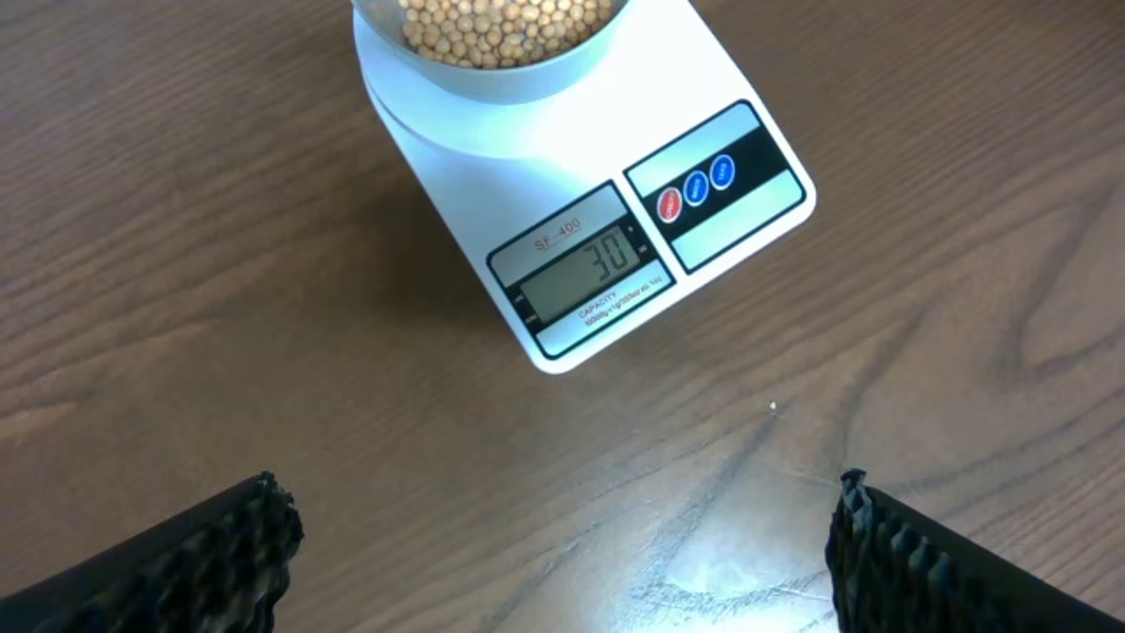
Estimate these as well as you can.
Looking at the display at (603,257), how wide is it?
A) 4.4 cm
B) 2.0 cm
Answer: B
